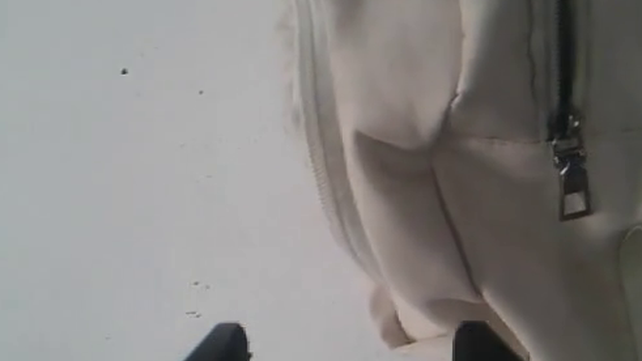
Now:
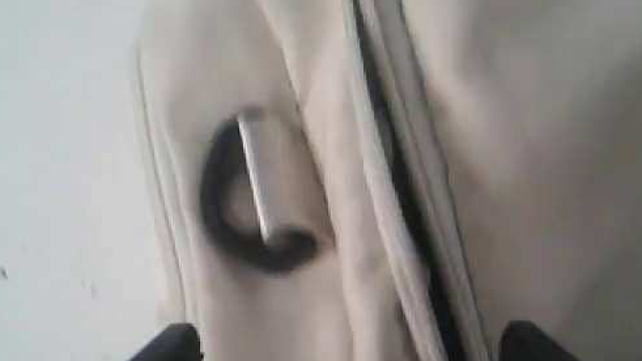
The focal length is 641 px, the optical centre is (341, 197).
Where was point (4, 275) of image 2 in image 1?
[127, 72]
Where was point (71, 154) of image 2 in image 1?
out of view
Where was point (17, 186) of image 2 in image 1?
out of view
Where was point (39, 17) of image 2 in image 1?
out of view
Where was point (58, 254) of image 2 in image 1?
[169, 59]
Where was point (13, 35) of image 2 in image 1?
out of view
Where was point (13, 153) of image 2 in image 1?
out of view
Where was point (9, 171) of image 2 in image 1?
out of view
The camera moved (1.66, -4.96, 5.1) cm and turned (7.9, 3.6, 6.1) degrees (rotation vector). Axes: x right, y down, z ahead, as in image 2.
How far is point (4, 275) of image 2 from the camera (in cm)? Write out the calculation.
Same point in image 1: (127, 72)
Lens distortion: small
Corrected for the turn = (127, 72) rotated by (-7.9, -3.6, -6.1) degrees = (77, 186)
Parallax in y = 186 - 275 = -89 px
Pixels from centre = 186 - 197 = -11 px
Depth = (focal length * move down - pixels from centre * move ahead) / parallax = (641 * (-4.96) - (-11) * 5.1) / (-89) = (-3179.36 - (-56.1)) / (-89) = -3123.26 / (-89) = 35.1 cm
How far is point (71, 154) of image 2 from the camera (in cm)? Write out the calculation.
Same point in image 1: out of view, so can't triangulate
Depth by eye: about 38.3 cm
